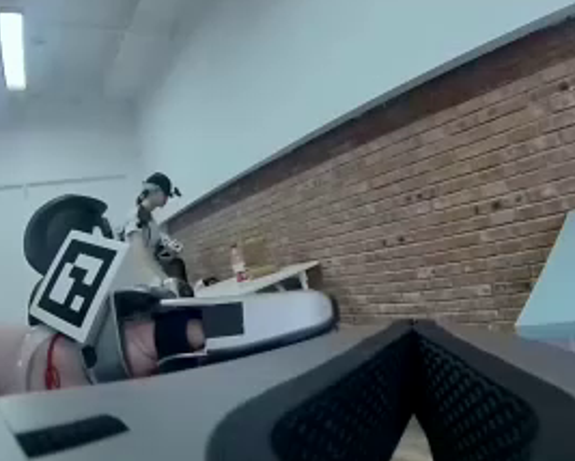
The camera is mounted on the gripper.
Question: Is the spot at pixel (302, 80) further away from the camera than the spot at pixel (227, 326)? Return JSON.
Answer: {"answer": true}

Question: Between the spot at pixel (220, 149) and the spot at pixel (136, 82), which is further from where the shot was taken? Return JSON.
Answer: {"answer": "spot at pixel (136, 82)"}

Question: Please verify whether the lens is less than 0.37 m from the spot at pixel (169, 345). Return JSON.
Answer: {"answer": true}

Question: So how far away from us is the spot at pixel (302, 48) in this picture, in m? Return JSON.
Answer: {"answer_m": 1.61}

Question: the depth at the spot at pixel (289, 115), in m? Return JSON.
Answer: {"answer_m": 1.79}

